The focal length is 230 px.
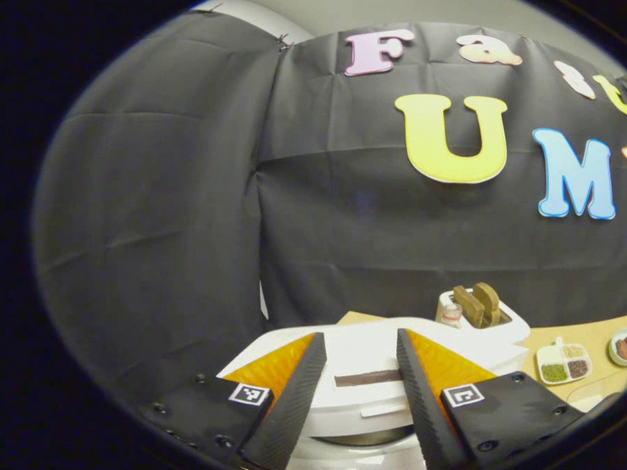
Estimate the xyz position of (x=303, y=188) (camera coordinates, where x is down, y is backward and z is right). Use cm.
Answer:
(-14.1, -58.7, -2.9)

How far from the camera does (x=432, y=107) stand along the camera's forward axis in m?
0.370

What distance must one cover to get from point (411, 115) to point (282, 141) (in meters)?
0.372

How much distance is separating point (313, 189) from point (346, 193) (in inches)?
3.80

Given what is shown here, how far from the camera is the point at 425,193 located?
428 millimetres

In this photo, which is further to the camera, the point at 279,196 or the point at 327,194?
the point at 279,196

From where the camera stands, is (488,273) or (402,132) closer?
(488,273)

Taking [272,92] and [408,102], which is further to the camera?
[272,92]

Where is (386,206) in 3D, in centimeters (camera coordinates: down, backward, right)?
(-7.4, -48.1, 16.3)

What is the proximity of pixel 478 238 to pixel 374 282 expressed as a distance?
0.288m

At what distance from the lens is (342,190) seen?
529 millimetres

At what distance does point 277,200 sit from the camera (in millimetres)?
643

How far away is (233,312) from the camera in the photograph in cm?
64.6

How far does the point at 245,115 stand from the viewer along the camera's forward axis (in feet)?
1.881

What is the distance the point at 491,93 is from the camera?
0.939ft

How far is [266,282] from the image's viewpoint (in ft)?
2.463

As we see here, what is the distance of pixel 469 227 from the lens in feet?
1.273

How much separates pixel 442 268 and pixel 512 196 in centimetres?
25.0

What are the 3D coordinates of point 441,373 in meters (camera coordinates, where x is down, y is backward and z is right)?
(0.065, -0.062, 0.047)

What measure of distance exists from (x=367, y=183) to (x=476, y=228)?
0.275m

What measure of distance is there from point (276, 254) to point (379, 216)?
0.355 metres
